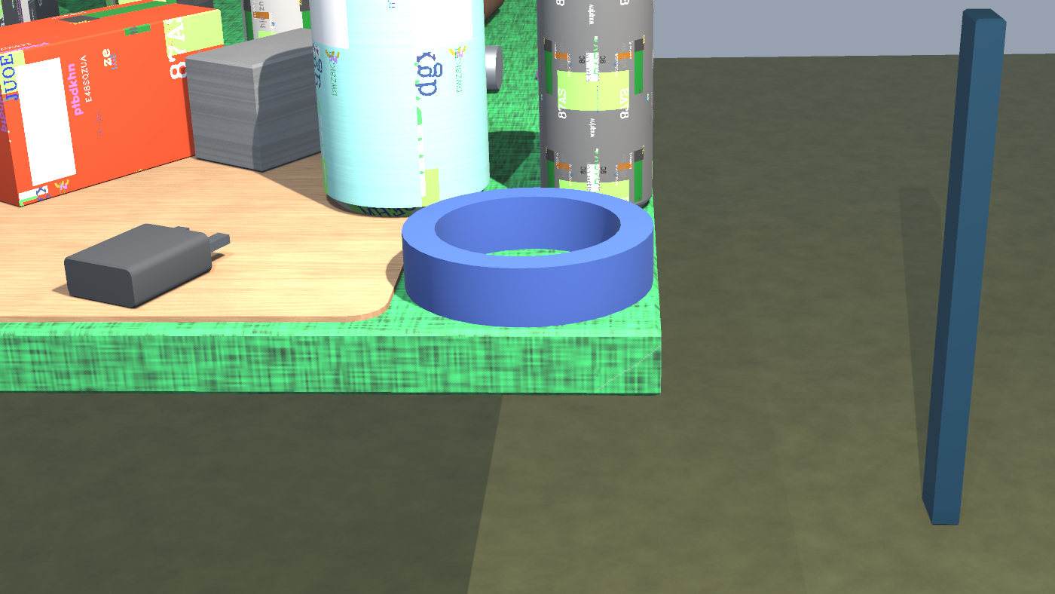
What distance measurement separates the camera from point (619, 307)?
1.864 ft

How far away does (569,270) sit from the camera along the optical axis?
1.806 feet

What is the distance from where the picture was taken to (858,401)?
102.31 inches

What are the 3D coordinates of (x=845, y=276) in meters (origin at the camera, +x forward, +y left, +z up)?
(3.180, -0.693, 0.045)

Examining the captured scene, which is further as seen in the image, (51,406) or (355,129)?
(51,406)

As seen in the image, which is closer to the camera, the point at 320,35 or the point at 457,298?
the point at 457,298

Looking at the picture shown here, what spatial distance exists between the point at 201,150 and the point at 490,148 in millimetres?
153

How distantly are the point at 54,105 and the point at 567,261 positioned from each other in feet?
0.984

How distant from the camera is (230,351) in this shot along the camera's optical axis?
22.17 inches

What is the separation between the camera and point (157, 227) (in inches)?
24.28

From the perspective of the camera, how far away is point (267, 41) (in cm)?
78.5

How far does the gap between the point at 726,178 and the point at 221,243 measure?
3.337 m

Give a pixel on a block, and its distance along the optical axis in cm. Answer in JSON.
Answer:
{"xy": [255, 102], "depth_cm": 73.6}

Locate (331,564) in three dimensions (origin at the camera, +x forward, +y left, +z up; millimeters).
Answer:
(2133, 286, -391)

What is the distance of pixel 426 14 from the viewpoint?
0.642 m

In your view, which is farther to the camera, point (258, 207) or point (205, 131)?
point (205, 131)

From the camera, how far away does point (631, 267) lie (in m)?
0.568

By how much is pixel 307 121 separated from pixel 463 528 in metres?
1.518
